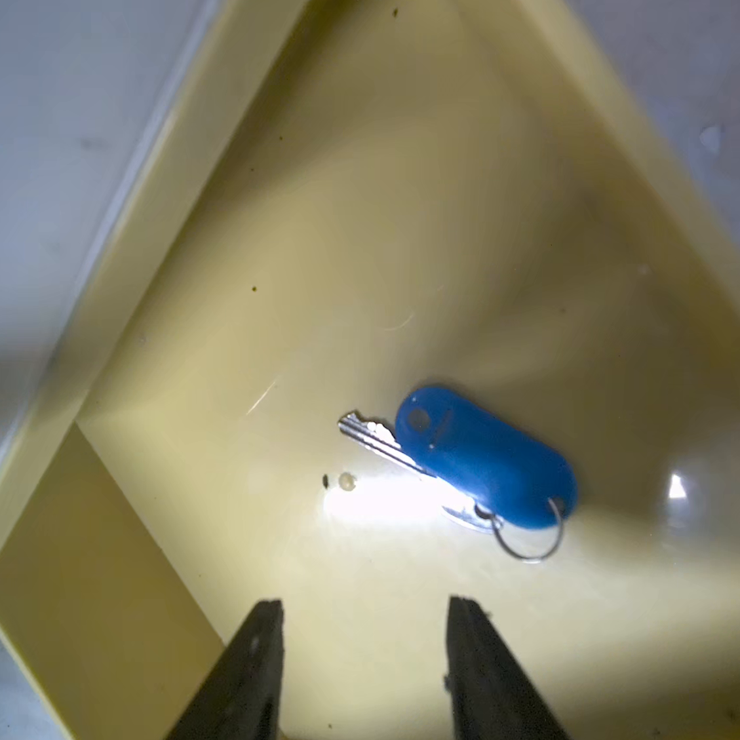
Input: 3 cm wide hole, the blue tag pass or not
Yes or no?
Output: yes
